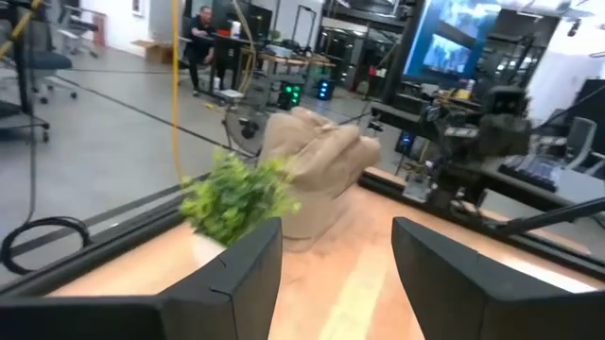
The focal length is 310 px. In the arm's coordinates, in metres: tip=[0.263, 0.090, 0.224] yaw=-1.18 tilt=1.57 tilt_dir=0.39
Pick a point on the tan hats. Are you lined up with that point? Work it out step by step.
Tan hats: at (312, 170)
Where the gripper would land if it went straight down: below the picture
Offset right in the picture ≈ 0.023 m
Offset up in the picture ≈ 0.349 m
Picture right, in the arm's axes = (cos(yaw), sin(yaw)) = (cos(-1.18), sin(-1.18)) = (0.381, -0.925)
Picture up, in the arm's axes = (-sin(yaw), cos(yaw)) = (0.925, 0.381)
Move = offset right × picture right + offset up × picture up = 0.023 × (0.381, -0.925) + 0.349 × (0.925, 0.381) = (0.332, 0.112) m
Goal = tip + move = (0.263, 0.090) + (0.332, 0.112) = (0.595, 0.202) m
Distance to move = √(0.332² + 0.112²) = 0.350 m
Lined up (within 0.02 m)? 0.350 ≥ 0.02, so no
